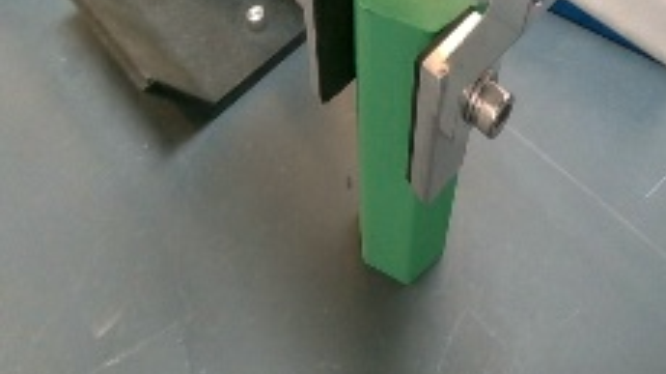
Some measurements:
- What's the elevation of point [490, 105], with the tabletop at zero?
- 9.0 cm.
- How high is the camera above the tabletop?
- 17.3 cm.
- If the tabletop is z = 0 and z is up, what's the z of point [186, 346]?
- 0.0 cm.
